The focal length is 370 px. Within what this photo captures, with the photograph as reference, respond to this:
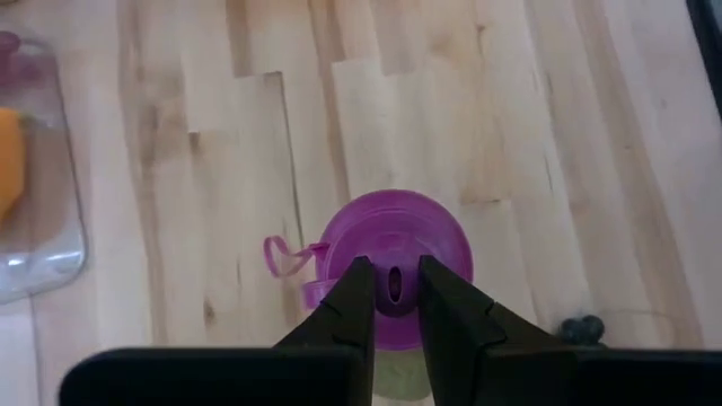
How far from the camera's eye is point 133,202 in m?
0.31

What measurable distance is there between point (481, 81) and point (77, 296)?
38.5cm

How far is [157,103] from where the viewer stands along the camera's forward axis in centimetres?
32.0

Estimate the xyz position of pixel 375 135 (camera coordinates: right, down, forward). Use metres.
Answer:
(0.009, -0.060, 0.311)

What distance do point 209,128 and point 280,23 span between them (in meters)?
0.11

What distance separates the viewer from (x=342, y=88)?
31.7 cm

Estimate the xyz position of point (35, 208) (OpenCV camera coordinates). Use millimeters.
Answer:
(-281, 1, 309)

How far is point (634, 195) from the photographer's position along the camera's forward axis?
0.30 m

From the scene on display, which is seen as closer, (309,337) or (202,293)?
(309,337)

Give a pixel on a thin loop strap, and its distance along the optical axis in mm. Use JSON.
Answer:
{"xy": [285, 256], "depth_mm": 299}

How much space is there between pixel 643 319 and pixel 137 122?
17.77 inches

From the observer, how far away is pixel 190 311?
11.61 inches

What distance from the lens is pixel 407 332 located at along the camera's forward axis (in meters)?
0.11

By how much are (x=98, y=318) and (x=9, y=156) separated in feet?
0.48

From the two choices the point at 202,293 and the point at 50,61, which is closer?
the point at 202,293

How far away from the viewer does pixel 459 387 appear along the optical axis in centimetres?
6.9

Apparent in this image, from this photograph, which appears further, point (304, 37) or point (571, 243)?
point (304, 37)

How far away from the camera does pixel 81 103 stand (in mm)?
321
